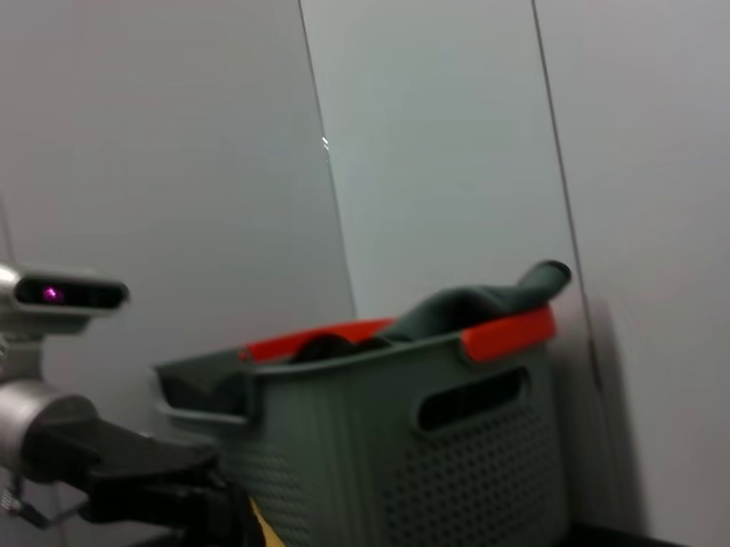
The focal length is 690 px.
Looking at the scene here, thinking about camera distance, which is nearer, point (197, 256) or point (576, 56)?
point (576, 56)

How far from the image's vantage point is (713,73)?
0.543 m

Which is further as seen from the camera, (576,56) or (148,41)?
(148,41)

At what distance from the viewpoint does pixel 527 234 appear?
708mm

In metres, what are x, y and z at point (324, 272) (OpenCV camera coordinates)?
(-0.064, -0.003, 0.914)

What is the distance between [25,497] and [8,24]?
1.565 feet

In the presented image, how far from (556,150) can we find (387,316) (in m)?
0.334

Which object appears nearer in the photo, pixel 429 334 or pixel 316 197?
pixel 429 334

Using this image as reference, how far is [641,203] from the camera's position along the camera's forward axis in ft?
1.994

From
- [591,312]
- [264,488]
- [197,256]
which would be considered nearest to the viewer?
[264,488]

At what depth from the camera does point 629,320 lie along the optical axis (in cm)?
63.3

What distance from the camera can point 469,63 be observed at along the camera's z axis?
0.716m

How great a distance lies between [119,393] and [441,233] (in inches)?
15.54

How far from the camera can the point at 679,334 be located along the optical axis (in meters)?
0.597

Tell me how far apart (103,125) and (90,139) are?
2.2cm

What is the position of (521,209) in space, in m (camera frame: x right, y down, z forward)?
(0.152, -0.068, 0.708)

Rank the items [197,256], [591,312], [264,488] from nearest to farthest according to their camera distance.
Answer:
1. [264,488]
2. [591,312]
3. [197,256]

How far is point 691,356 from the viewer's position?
590mm

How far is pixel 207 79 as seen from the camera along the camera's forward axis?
0.841 m

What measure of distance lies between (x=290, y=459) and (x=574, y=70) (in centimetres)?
42.2

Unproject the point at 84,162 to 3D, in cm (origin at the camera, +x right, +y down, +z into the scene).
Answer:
(-30.7, -12.0, 74.2)

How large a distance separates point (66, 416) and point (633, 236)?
0.480m

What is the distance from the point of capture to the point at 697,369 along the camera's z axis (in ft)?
1.929
